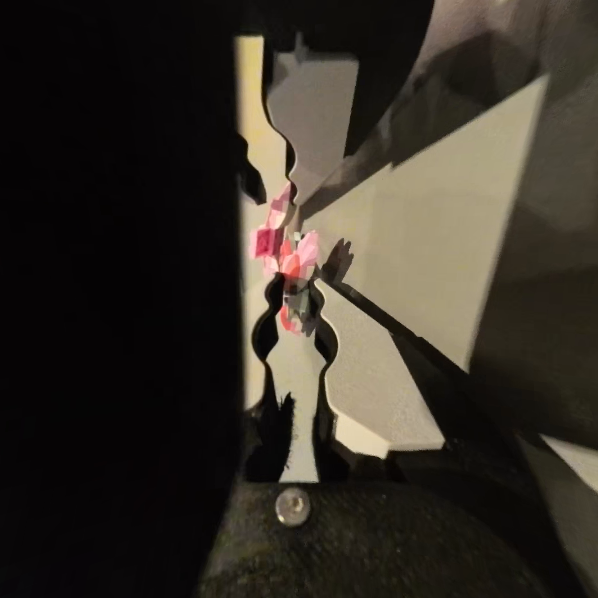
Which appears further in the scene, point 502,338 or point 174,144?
point 502,338

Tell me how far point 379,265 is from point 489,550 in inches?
3.61

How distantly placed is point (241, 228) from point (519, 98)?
0.233m

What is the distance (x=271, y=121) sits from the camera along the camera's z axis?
93mm

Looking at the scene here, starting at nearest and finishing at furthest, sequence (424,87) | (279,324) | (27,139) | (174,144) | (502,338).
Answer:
(27,139) < (174,144) < (502,338) < (424,87) < (279,324)

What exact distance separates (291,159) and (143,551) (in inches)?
4.86

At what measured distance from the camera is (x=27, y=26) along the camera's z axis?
3.2 cm

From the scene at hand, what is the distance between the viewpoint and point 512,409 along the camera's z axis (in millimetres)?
76

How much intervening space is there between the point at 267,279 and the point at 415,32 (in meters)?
0.087

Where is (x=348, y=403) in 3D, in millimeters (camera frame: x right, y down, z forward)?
(12, 26, 72)

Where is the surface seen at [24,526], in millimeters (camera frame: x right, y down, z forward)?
(-34, 28, 35)

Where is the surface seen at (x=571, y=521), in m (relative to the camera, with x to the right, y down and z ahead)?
(0.063, 0.051, 0.065)

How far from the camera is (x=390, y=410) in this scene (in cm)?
7.0

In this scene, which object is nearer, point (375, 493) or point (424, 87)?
point (375, 493)

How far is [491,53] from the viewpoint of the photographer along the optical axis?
0.080 metres

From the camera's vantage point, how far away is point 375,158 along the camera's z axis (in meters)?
0.120

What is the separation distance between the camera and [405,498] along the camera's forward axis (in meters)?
0.050

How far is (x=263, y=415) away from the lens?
0.069 m

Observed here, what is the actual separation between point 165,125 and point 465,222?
0.081 m

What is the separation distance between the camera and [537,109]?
71 mm

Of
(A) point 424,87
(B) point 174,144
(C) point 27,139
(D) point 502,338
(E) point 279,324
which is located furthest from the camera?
(E) point 279,324

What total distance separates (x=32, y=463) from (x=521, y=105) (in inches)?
4.66

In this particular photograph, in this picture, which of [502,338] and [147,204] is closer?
[147,204]
